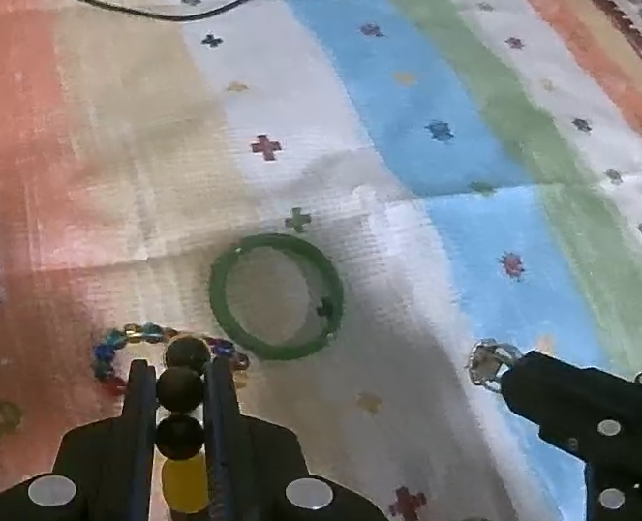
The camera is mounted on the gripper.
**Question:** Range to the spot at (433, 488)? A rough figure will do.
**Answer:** 290 millimetres

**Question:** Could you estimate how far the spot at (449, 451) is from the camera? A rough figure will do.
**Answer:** 304 millimetres

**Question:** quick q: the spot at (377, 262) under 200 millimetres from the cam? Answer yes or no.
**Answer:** no

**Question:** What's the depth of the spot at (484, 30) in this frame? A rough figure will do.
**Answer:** 562 millimetres

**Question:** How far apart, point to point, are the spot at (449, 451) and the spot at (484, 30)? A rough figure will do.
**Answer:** 430 millimetres

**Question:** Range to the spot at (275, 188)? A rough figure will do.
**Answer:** 356 millimetres

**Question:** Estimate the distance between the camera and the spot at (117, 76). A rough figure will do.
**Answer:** 369 millimetres

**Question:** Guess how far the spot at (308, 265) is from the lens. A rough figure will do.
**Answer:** 337 millimetres

